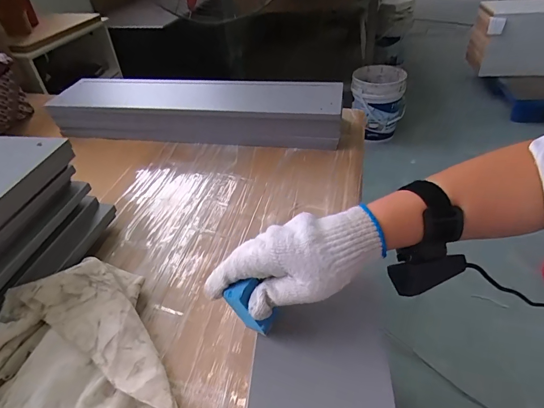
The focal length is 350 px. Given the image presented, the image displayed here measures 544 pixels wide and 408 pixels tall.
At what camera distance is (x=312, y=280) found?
0.911 feet

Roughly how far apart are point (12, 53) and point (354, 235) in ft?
3.623

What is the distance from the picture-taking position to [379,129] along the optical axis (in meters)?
2.306

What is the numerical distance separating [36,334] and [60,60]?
3.926 ft

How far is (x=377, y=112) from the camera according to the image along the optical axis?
2.218m

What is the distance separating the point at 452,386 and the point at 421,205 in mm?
1024

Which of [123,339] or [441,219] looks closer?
[441,219]

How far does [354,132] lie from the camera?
0.687 m

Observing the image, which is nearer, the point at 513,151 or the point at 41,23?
the point at 513,151

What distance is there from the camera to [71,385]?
31.9 cm

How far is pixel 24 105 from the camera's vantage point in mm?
809

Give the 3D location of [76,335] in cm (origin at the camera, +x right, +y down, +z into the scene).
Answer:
(-19.3, 13.0, 34.6)

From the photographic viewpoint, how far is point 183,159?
0.638 meters

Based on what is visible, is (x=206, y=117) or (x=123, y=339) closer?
(x=123, y=339)

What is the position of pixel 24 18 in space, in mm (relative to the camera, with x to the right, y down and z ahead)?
(-738, -555, 1045)

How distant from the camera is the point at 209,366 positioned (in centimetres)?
34.1

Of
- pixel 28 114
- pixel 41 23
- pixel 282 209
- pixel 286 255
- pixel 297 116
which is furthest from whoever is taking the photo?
pixel 41 23

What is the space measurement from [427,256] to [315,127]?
1.138ft

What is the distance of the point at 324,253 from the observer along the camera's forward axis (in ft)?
0.913

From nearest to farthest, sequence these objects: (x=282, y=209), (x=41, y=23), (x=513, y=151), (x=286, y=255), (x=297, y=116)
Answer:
1. (x=286, y=255)
2. (x=513, y=151)
3. (x=282, y=209)
4. (x=297, y=116)
5. (x=41, y=23)

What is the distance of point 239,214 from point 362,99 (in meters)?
1.928

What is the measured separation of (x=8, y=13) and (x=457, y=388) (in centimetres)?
171.6

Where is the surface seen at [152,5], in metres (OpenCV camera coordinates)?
(-0.466, -0.775, 1.367)
